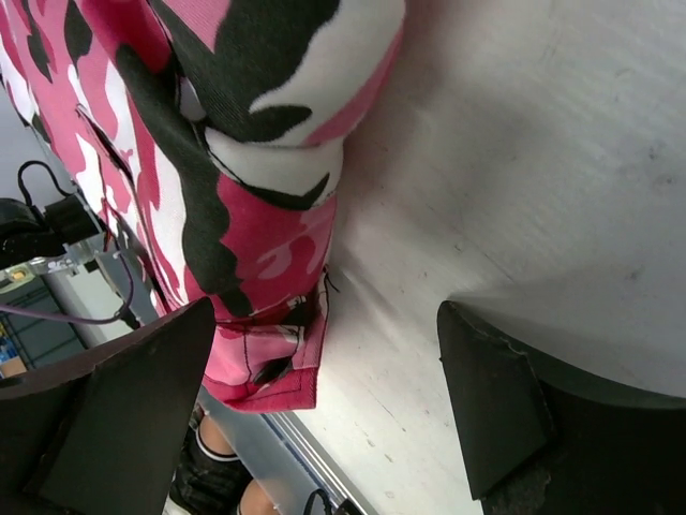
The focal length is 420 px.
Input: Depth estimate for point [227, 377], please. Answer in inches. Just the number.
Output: 8.1
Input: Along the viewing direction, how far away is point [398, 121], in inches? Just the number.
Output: 4.9
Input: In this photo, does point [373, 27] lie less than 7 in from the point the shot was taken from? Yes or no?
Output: Yes.
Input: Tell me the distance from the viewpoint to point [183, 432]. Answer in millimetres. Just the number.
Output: 122
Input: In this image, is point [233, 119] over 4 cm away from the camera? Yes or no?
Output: Yes.
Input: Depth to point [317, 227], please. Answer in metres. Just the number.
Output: 0.141
